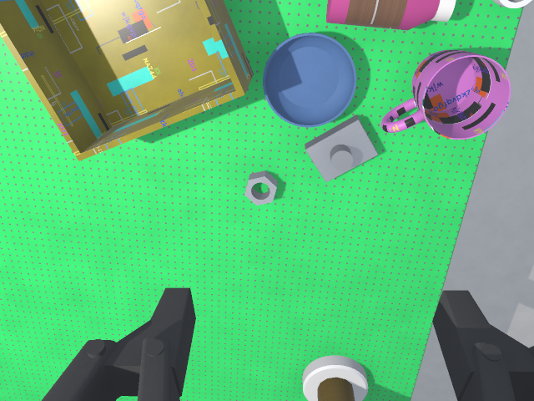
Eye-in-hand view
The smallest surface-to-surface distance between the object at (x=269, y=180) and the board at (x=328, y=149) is 5 centimetres.
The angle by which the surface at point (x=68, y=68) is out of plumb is 0 deg.
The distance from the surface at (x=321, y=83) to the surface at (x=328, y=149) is 7 centimetres.
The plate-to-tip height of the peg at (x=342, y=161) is 2 centimetres.
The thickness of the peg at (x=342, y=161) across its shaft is 2 centimetres.
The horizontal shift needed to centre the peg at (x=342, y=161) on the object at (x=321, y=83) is 8 centimetres.
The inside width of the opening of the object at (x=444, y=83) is 7 centimetres.
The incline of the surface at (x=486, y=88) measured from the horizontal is 84 deg.
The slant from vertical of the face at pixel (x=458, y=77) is 90 deg.
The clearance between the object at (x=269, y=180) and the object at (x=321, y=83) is 7 centimetres.
